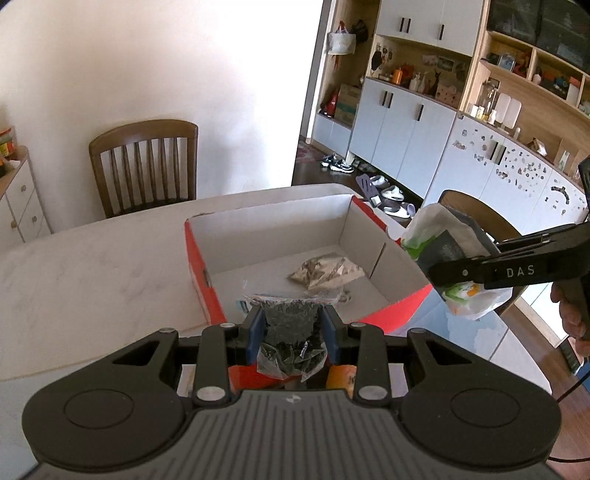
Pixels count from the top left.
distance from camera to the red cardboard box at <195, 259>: 312 mm
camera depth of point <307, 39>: 1020 mm
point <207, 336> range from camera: 91 mm
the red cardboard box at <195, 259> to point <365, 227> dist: 275 mm
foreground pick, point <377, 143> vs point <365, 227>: point <365, 227>
